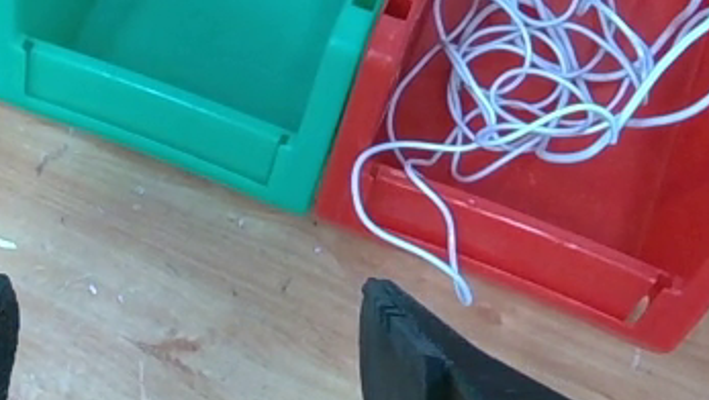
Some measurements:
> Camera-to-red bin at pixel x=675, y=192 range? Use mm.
309 mm
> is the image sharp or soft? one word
Soft
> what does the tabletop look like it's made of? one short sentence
The tabletop looks like it's made of wood.
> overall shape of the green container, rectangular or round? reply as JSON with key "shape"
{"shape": "rectangular"}
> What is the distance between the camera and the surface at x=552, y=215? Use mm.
321 mm
